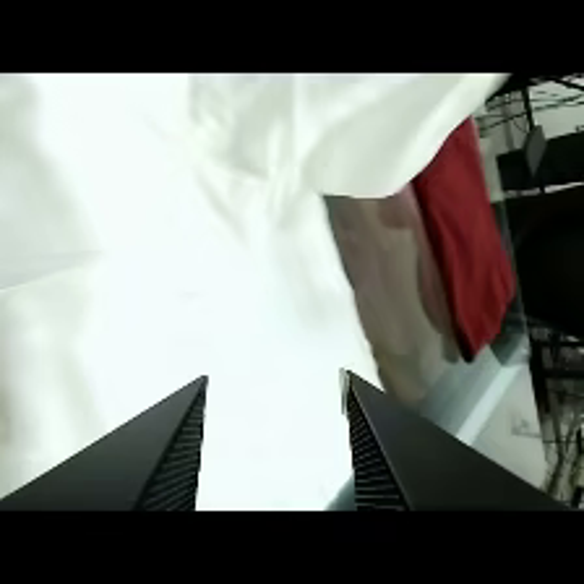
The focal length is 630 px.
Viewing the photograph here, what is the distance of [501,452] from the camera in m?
1.019

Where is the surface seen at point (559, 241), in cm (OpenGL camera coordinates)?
(73.2, 15.6, -159.6)

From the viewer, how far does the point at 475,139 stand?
0.961m

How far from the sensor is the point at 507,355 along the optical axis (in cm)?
107.8

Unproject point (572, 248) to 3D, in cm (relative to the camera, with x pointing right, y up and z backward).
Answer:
(75.8, 13.5, -158.1)

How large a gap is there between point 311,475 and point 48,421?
0.274 metres

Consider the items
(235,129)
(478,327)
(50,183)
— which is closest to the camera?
(50,183)

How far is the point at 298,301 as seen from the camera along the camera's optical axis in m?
0.554

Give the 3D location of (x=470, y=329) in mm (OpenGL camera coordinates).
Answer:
(279, -39, -881)

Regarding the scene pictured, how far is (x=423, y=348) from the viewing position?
0.790 metres

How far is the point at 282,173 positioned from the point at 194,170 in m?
0.101

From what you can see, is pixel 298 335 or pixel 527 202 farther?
pixel 527 202

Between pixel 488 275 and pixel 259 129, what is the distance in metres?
0.568

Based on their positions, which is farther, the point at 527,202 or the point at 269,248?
the point at 527,202

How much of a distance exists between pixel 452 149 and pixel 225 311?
547 millimetres

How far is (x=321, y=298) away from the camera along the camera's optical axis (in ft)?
1.927

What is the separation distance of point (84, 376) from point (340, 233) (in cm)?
33.8

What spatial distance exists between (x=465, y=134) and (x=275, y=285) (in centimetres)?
54.4

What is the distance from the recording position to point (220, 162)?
1.576 ft

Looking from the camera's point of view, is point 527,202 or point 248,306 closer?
point 248,306

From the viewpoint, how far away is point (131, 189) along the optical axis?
0.406 metres

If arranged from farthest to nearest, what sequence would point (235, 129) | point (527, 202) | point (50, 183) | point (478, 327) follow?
1. point (527, 202)
2. point (478, 327)
3. point (235, 129)
4. point (50, 183)

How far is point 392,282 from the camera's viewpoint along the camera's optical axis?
0.724m
